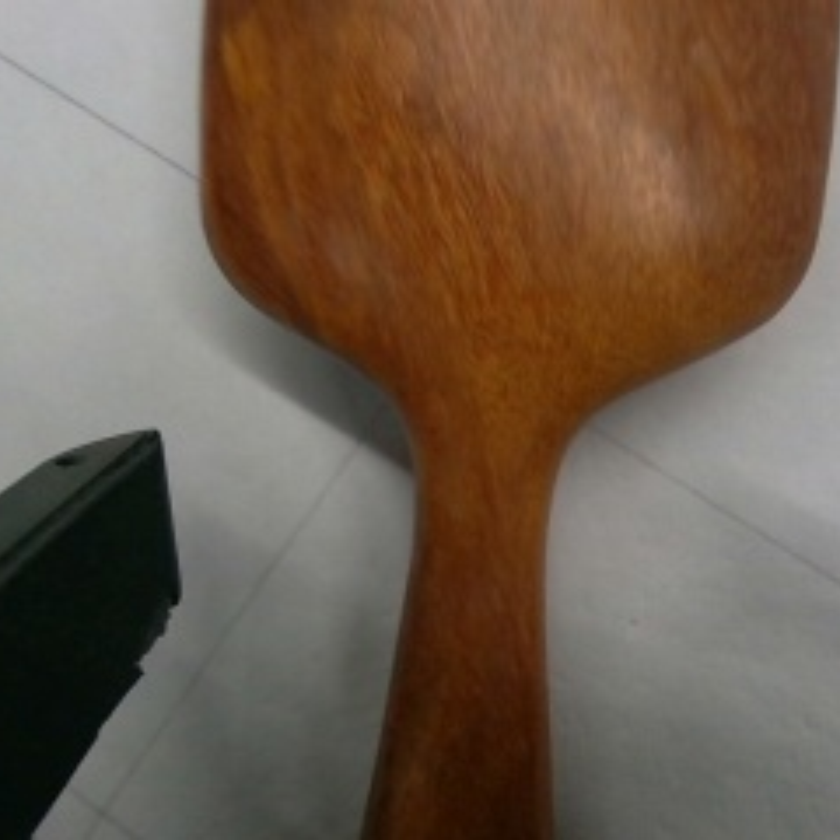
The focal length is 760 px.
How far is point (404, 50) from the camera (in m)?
0.090
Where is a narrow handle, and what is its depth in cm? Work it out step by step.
Location: (460, 785)
Edges: (399, 635), (545, 639)
Size in pixels = √((545 − 399)² + (639 − 635)²) = 146 px
Real size ≈ 1.6 cm
Distance from the camera = focal length × real size / size in pixels = 760 × 1.6 / 146 = 8.3 cm
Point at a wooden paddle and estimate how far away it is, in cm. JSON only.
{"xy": [512, 176], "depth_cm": 9.0}
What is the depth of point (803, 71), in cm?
9.0
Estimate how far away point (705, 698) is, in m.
0.118
